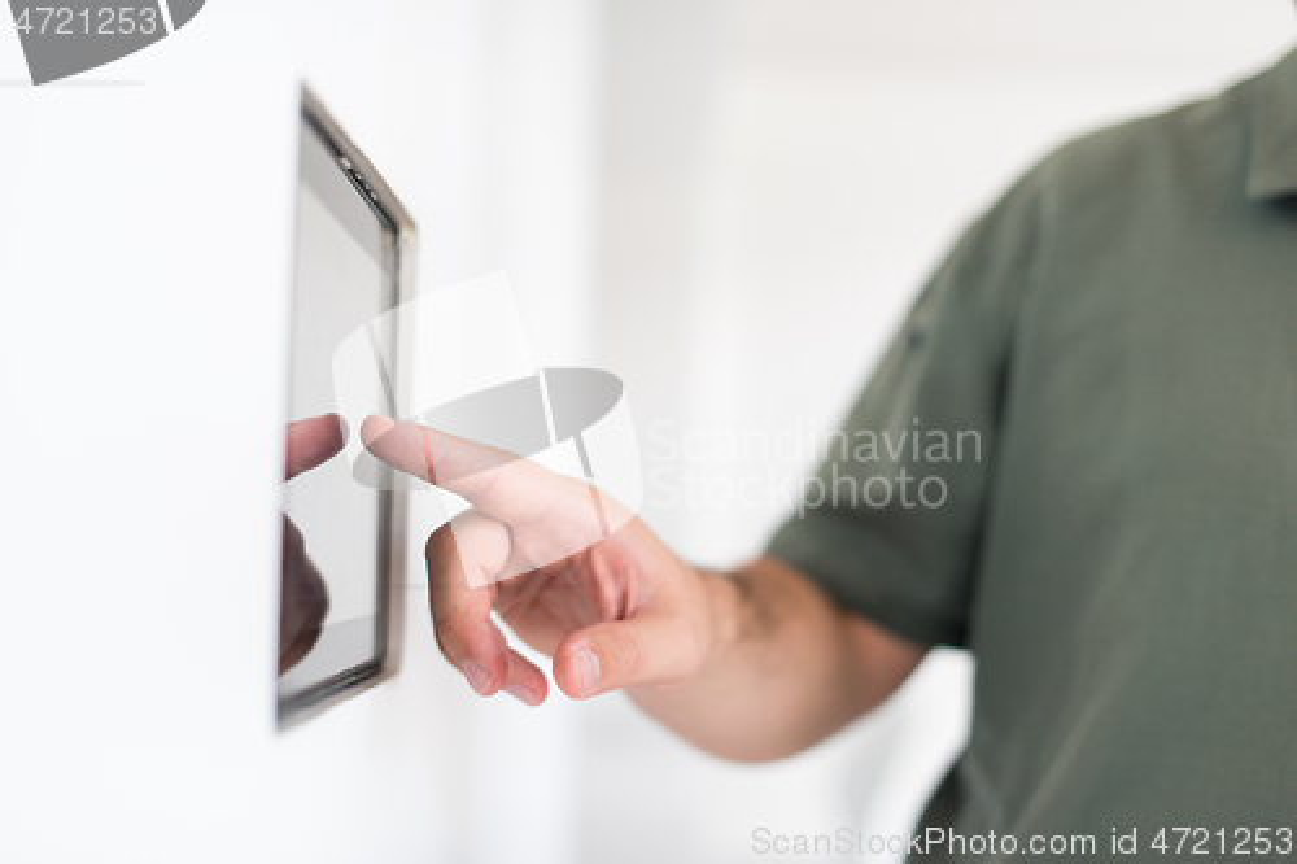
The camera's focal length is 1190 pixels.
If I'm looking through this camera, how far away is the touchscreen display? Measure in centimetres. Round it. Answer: Approx. 45 cm
